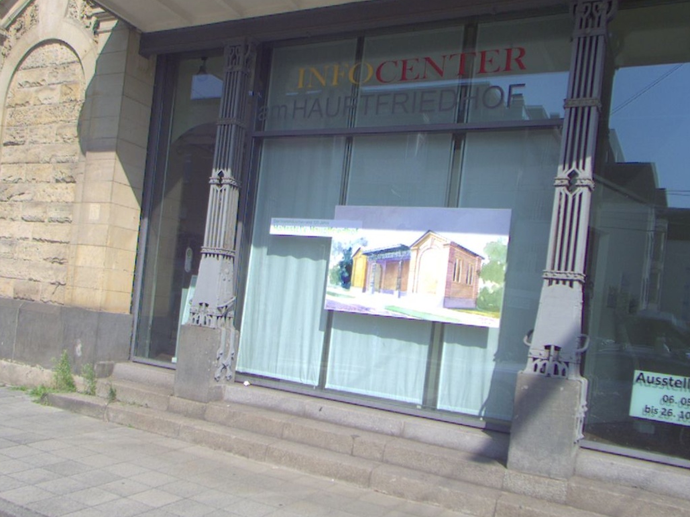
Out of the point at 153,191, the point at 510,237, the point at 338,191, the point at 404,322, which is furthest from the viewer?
the point at 153,191

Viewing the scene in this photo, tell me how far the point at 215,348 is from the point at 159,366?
51.1 inches

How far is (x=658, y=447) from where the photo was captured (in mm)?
5186

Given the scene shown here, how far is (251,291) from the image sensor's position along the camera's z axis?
7231mm

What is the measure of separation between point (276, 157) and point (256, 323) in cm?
177

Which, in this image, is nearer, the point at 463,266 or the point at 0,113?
the point at 463,266

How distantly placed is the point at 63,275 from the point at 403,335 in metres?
4.12

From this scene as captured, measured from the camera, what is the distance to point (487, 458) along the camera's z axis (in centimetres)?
539

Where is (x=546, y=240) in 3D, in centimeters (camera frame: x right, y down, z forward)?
(173, -14, 591)

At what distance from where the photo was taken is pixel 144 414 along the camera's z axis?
21.0ft

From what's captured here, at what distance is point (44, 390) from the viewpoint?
7.41m

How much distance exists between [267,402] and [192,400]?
2.50 ft

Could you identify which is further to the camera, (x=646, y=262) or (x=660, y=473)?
(x=646, y=262)

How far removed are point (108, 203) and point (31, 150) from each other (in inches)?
65.0

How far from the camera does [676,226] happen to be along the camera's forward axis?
919cm

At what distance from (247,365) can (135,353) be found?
150cm

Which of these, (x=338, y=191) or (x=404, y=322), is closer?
(x=404, y=322)

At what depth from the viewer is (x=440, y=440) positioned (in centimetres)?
560

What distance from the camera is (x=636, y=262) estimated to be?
7.68m

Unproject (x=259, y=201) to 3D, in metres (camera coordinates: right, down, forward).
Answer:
(-0.96, -0.59, 7.33)

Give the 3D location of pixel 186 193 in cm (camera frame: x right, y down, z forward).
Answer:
(-281, -109, 1161)

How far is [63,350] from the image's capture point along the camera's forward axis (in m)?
7.41

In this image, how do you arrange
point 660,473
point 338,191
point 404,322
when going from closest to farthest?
1. point 660,473
2. point 404,322
3. point 338,191
